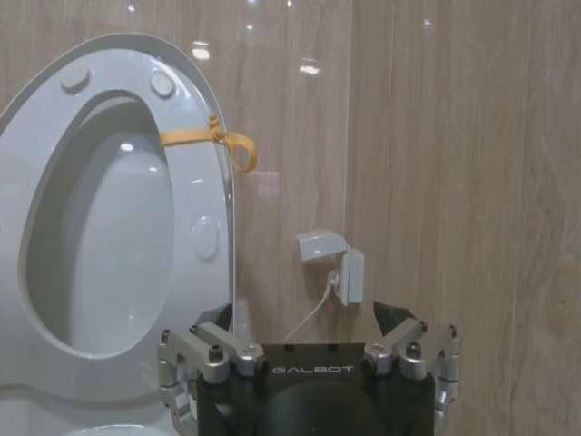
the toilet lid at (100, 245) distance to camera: 47.8 centimetres.
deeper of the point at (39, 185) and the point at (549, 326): The point at (39, 185).
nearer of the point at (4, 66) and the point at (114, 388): The point at (114, 388).
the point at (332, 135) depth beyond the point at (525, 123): 49.4 centimetres.
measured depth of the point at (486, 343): 38.0 centimetres.
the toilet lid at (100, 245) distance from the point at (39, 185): 10.3 centimetres.
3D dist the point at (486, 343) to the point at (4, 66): 110.9 centimetres.
